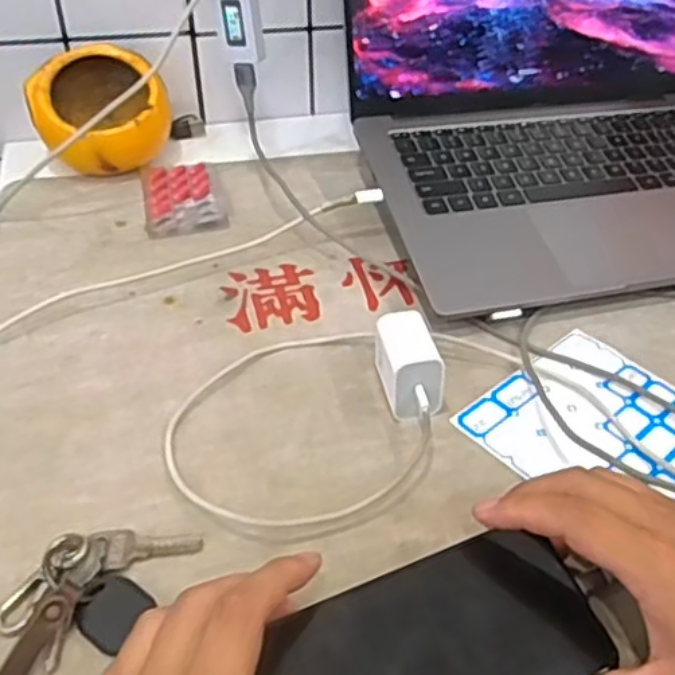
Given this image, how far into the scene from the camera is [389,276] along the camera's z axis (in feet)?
1.779

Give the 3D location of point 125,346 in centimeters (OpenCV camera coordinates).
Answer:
(-12.3, 0.3, 49.4)

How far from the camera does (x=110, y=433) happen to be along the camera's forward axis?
44.2cm

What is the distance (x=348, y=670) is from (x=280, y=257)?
31.1 cm

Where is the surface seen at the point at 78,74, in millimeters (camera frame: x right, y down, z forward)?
(-202, -210, 648)

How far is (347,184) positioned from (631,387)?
0.294 m

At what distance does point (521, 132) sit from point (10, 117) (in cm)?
42.8

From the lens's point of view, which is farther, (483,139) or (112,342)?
(483,139)

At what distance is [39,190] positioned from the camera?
0.633m

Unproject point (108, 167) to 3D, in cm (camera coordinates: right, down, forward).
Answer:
(-17.4, -13.3, 63.4)

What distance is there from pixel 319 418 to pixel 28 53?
42.7cm

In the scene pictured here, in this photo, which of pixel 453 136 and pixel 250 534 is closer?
pixel 250 534

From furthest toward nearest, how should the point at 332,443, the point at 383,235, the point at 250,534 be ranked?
the point at 383,235, the point at 332,443, the point at 250,534

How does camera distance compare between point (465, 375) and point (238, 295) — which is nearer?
point (465, 375)

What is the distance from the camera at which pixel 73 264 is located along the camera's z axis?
560 millimetres

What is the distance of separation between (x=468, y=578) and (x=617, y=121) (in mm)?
445

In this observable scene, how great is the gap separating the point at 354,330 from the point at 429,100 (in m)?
0.239

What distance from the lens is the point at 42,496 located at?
16.19 inches

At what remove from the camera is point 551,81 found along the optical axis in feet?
2.137

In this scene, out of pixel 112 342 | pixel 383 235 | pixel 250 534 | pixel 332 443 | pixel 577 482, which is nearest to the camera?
pixel 577 482

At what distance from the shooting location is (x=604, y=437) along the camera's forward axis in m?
0.430

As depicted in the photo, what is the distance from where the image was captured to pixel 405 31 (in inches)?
24.12

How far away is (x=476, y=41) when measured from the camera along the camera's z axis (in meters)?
0.626
